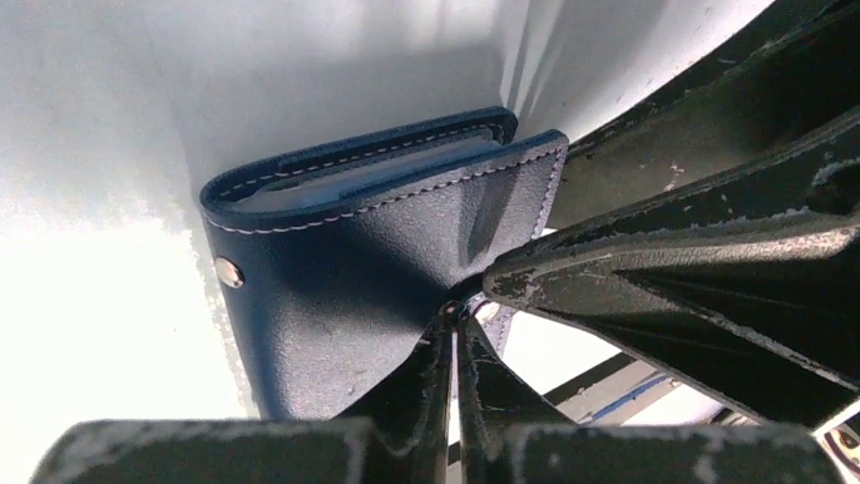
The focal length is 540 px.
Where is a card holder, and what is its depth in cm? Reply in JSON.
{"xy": [357, 225], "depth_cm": 10.4}
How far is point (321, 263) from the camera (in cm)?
10.6
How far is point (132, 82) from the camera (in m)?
0.080
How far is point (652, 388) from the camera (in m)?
0.391
